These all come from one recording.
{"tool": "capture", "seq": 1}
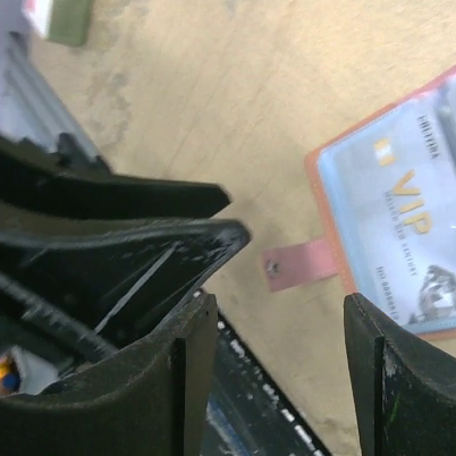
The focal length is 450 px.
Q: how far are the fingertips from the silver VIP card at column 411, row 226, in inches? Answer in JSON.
{"result_in": 3.0}
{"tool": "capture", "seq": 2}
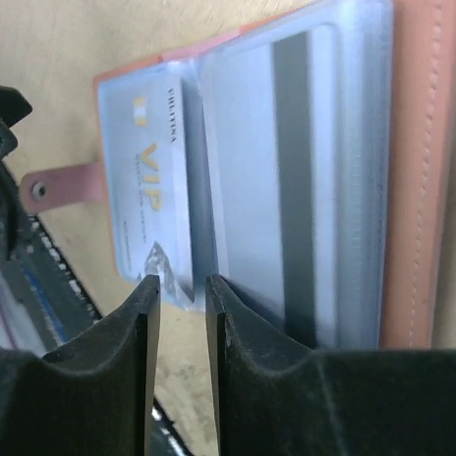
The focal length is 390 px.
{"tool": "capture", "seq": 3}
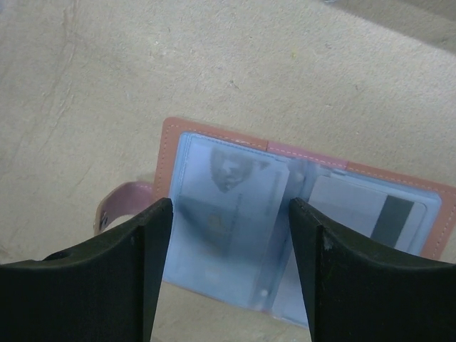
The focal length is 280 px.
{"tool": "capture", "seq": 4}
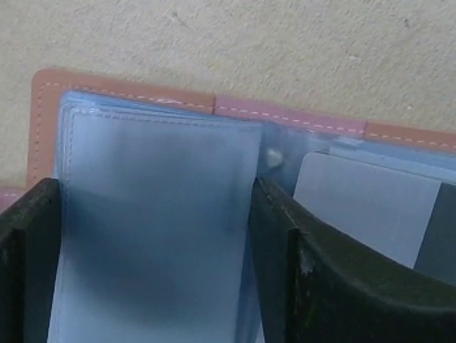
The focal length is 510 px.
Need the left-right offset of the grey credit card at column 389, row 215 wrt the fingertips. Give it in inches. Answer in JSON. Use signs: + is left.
{"left_in": -2.5}
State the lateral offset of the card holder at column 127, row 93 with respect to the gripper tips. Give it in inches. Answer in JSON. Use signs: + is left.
{"left_in": 0.4}
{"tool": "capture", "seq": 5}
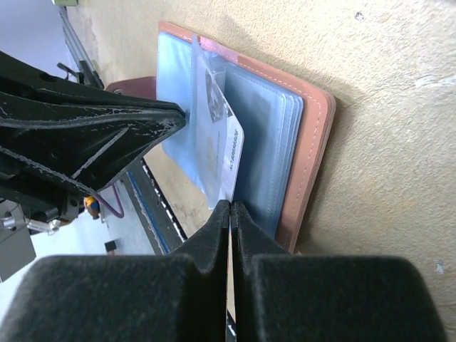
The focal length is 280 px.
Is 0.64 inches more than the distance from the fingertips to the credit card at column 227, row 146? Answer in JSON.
{"result": false}
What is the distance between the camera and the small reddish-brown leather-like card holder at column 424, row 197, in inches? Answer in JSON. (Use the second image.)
{"result_in": 3.4}
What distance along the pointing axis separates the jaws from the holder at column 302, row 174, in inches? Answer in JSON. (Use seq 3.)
{"result_in": 0.4}
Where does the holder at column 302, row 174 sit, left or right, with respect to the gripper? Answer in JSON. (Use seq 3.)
{"result": "right"}
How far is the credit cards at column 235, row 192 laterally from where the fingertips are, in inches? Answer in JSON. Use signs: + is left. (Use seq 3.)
{"left_in": -0.1}
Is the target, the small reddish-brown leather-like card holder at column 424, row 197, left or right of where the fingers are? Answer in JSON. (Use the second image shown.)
{"result": "right"}
